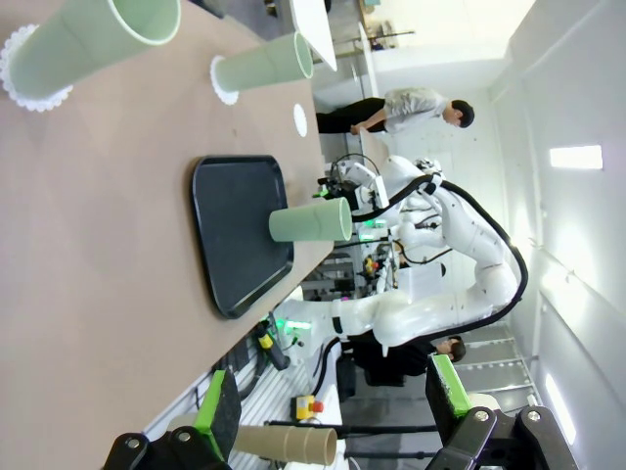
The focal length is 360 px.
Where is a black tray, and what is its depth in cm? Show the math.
Location: (238, 191)
Opposite edges: (231, 157), (255, 300)
Span in pixels = sqrt((255 - 231)^2 + (300 - 157)^2) = 145 px
Real span: about 26.3 cm
Depth = focal length * real span / span in pixels = 360 * 26.3 / 145 = 65.3 cm
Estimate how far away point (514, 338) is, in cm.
438.9
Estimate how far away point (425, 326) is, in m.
0.953
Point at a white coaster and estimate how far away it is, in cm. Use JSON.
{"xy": [53, 103], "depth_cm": 27.4}
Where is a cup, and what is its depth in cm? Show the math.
Location: (325, 220)
Opposite edges: (310, 204), (310, 239)
Span in pixels = 239 - 204 = 35 px
Real span: about 7.0 cm
Depth = focal length * real span / span in pixels = 360 * 7.0 / 35 = 72.0 cm
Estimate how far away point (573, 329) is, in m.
2.747
